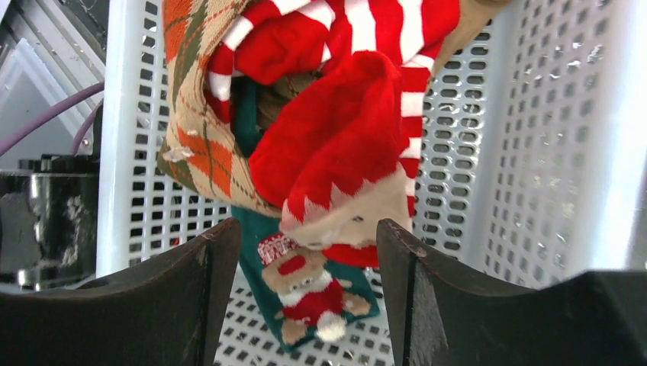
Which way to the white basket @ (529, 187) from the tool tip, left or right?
With the gripper as reference, the white basket sits to the right.
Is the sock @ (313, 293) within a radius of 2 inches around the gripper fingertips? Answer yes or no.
No
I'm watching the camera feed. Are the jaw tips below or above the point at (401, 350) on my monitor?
In the photo, the jaw tips are above the point at (401, 350).
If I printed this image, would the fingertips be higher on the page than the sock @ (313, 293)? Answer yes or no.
Yes.
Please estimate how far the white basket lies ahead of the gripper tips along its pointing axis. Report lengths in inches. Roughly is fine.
The along-axis distance from the fingertips to the white basket works out to 1 inch.
